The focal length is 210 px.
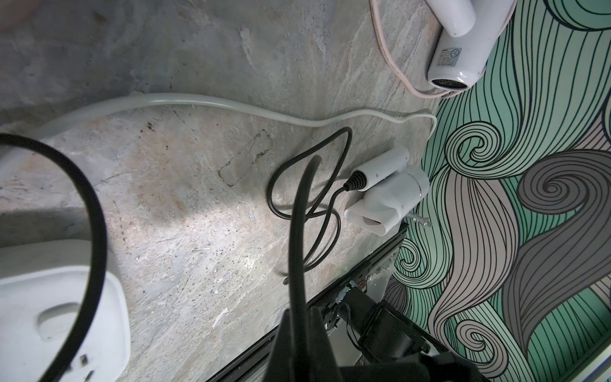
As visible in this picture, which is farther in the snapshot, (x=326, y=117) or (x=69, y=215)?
(x=326, y=117)

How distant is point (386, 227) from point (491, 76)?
40.5 centimetres

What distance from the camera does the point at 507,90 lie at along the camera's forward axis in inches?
16.69

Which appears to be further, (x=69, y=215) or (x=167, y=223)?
(x=167, y=223)

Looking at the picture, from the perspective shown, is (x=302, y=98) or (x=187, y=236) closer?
(x=187, y=236)

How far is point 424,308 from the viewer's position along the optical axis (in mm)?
640

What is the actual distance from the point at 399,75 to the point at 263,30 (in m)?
0.20

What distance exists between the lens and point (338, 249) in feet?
1.19

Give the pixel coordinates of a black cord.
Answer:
(298,231)

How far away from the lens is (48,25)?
0.09 m

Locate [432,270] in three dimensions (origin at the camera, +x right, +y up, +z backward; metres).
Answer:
(0.367, -0.198, -0.599)

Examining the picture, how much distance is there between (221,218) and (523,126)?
22.63 inches

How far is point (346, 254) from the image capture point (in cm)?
39.5

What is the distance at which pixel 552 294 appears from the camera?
44.0 centimetres

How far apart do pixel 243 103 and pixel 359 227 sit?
30.0cm

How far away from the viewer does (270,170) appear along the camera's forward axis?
0.674ft

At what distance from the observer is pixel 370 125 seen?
299mm

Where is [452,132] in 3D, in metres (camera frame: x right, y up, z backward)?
(0.352, 0.136, -0.498)
